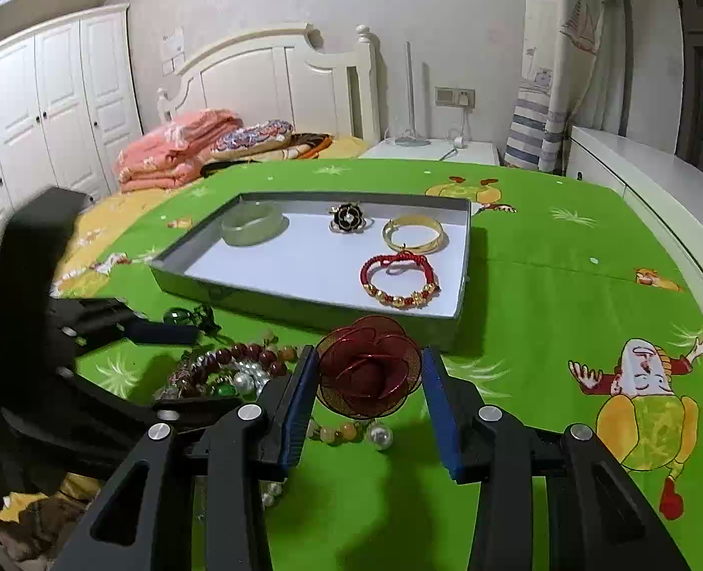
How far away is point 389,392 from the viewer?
0.113 m

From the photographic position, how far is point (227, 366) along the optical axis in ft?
0.620

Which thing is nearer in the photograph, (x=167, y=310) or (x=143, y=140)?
(x=167, y=310)

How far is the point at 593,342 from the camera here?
169mm

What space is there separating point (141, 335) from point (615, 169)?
0.686m

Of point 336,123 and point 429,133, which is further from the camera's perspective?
point 336,123

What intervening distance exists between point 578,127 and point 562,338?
2.463 ft

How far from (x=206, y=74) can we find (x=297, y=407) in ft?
6.543

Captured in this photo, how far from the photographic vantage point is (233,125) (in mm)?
1454

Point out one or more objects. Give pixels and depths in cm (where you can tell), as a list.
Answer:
- white counter (670, 179)
- grey tray (313, 307): 20.2 cm
- green printed cloth (569, 299): 20.5 cm

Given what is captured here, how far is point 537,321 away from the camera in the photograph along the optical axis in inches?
7.69

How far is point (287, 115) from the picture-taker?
1.406 meters

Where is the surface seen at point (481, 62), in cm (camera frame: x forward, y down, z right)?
(96.1, -93.2, 52.7)

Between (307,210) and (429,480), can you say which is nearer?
(429,480)

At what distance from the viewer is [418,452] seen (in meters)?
0.142

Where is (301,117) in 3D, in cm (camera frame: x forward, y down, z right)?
(138.7, -84.7, -26.5)

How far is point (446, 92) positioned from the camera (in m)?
1.108

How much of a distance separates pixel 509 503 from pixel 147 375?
249mm
